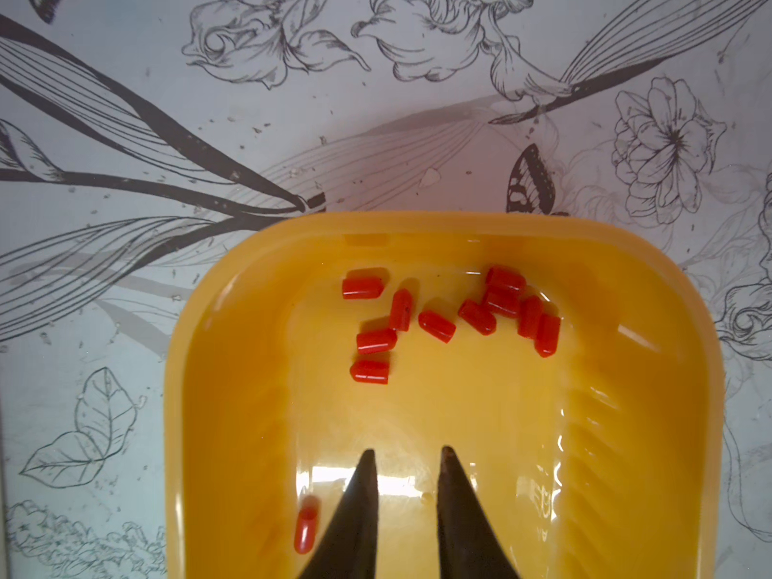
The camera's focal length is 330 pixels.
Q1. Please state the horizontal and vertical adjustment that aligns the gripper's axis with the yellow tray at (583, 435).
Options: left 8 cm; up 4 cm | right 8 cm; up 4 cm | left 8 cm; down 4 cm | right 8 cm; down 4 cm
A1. right 8 cm; down 4 cm

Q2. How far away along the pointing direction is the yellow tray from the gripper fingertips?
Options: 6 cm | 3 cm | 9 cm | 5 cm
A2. 5 cm

